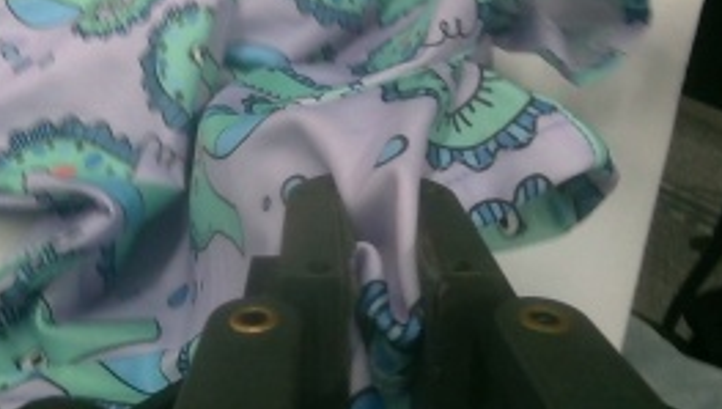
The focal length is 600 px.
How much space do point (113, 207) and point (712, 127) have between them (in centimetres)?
148.3

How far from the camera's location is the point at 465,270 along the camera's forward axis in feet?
0.27

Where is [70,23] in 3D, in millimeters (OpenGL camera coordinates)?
(-115, 72, -224)

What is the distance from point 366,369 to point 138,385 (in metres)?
0.09

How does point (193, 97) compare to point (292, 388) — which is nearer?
point (292, 388)

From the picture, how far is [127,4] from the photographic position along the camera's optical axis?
0.22 meters

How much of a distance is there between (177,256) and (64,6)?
0.13 meters

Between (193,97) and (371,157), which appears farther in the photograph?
(193,97)

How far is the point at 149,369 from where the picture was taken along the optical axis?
0.523ft

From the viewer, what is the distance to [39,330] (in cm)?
16.3

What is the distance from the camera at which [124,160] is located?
0.19 metres

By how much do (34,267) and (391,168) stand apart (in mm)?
118

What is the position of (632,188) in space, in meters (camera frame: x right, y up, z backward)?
(0.118, 0.007, -0.271)

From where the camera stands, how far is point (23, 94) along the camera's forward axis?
0.20 m

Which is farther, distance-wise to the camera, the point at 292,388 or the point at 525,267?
the point at 525,267

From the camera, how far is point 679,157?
50.68 inches

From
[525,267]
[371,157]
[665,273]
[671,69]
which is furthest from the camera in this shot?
[665,273]

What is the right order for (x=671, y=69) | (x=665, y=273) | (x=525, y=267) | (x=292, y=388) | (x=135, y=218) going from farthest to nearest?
(x=665, y=273)
(x=671, y=69)
(x=525, y=267)
(x=135, y=218)
(x=292, y=388)

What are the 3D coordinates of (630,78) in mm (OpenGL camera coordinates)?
(139, 66, -322)

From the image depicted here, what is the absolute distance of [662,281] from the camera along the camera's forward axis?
3.527ft

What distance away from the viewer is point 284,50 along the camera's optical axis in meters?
0.24

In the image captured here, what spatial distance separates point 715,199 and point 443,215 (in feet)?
4.35
